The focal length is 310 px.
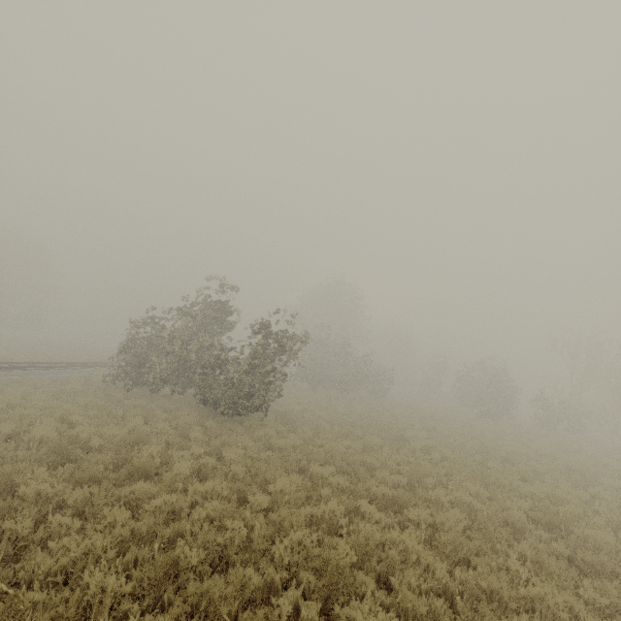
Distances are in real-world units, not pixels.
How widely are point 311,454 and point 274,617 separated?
6.80 metres

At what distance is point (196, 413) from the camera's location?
14.2 metres

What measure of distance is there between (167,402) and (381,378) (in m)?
26.6

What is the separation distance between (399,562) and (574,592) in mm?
3273

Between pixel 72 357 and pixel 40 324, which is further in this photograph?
pixel 40 324

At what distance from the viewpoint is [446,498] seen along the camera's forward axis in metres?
8.21

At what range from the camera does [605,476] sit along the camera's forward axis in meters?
13.8

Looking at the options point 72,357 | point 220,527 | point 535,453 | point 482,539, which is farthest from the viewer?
point 72,357

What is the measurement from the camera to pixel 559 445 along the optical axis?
20469 millimetres

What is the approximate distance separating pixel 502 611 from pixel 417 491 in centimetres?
358

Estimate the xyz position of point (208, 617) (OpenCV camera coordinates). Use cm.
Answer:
(-129, 387, 392)

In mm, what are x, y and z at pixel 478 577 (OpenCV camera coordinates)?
(2904, 4611, 5355)

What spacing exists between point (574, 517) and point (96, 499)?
11.3m

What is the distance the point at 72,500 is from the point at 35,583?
5.83 feet

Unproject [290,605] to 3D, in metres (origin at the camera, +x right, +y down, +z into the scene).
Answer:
(-0.27, 3.95, 4.15)

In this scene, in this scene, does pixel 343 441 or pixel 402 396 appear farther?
pixel 402 396

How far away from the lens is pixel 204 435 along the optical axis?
11.7 metres

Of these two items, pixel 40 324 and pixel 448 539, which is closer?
pixel 448 539

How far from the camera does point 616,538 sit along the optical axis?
26.0 feet

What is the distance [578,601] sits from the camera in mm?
5309

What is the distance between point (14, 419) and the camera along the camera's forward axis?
9562 mm

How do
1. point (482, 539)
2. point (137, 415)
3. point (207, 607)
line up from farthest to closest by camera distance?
point (137, 415) > point (482, 539) > point (207, 607)

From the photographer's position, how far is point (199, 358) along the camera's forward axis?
17516 millimetres
